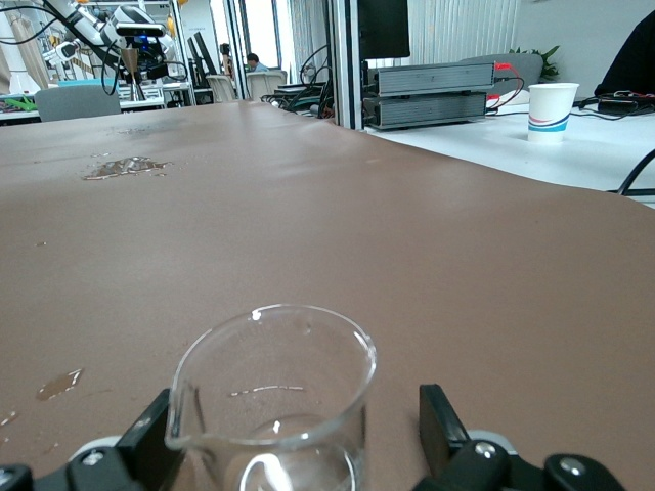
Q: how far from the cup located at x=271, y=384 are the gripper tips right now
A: The cup located at x=271, y=384 is 0.8 inches away.
